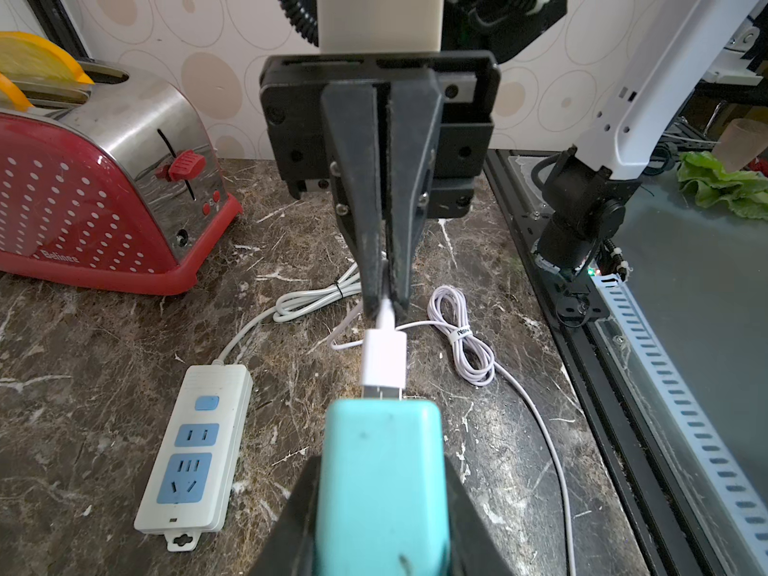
Query: open gripper how much for the white power strip? Give it in centimetres.
Result: 6.4
Query: distance from camera to the white power strip? Give it in centimetres.
Result: 25.3
